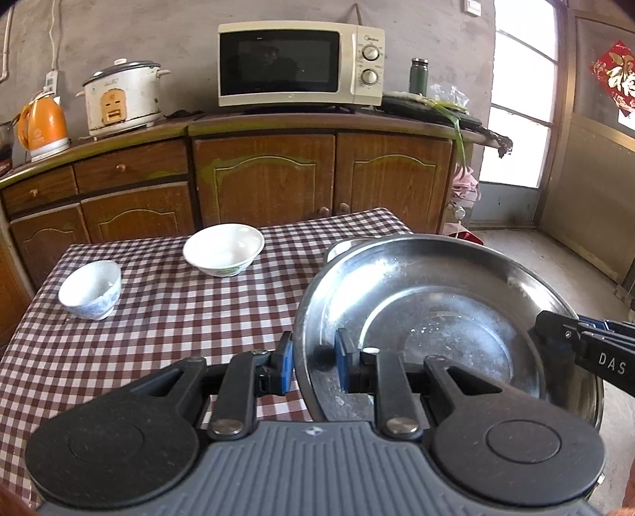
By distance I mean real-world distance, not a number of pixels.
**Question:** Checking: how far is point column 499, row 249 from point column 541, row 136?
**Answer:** 98.4 centimeters

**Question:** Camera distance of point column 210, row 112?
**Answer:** 93.1 centimeters

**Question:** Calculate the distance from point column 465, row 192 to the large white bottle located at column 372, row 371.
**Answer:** I can't see the large white bottle here.

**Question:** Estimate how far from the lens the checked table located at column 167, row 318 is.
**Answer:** 43.3 centimeters

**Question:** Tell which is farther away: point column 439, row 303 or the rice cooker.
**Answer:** the rice cooker

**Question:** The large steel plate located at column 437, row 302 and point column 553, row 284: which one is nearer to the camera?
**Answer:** the large steel plate located at column 437, row 302

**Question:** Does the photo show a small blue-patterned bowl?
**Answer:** yes

